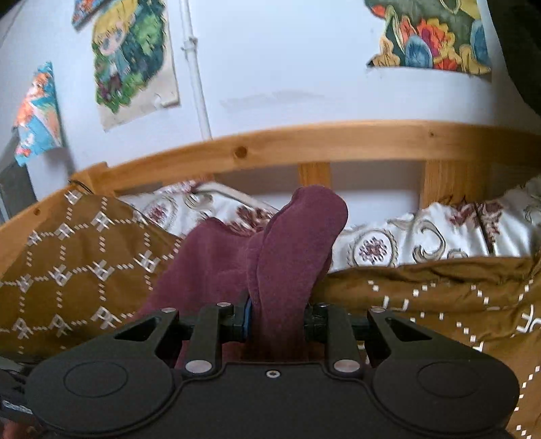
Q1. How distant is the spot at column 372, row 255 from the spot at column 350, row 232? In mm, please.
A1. 60 mm.

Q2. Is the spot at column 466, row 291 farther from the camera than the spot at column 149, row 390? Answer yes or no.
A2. Yes.

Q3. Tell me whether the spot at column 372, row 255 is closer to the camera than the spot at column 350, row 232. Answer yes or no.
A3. Yes.

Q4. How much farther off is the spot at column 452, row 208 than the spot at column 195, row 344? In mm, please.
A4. 222 mm.

